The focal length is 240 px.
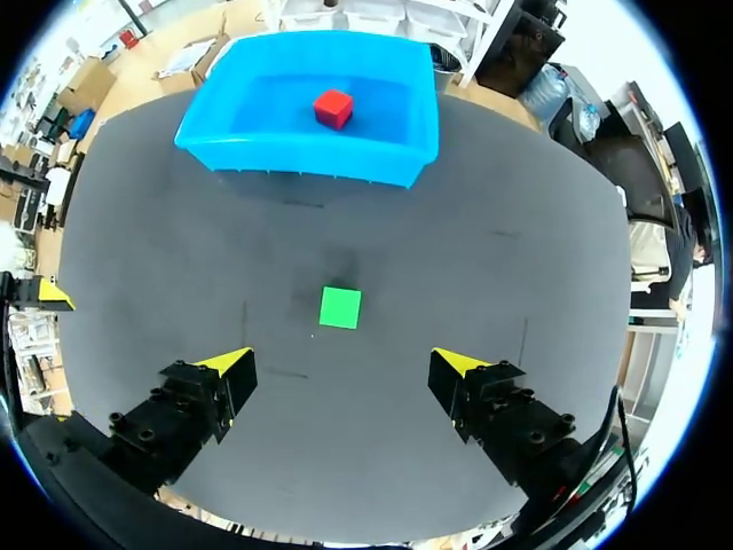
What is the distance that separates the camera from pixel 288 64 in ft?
0.694

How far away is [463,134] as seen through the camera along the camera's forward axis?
0.750ft

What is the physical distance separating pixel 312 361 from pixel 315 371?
1.1 cm

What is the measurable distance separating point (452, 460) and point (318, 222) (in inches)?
11.96

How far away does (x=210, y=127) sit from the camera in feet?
0.625

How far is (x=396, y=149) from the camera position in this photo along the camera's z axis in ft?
0.495

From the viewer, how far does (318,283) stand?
0.212 metres

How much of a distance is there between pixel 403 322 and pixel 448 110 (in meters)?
0.250

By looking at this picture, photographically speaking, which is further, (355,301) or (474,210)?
(474,210)

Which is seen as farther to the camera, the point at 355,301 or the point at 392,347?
the point at 392,347

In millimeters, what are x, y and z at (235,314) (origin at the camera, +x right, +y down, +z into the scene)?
(-111, 44, 207)

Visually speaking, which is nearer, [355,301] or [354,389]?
[355,301]

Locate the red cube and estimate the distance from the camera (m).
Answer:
[333, 108], 0.194 m

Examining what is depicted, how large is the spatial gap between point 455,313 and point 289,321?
6.04 inches

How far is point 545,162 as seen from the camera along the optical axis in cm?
23.0

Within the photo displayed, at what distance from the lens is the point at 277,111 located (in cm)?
22.5

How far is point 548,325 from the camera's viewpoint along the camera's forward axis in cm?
21.2

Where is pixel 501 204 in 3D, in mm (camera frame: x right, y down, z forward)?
(162, -69, 222)
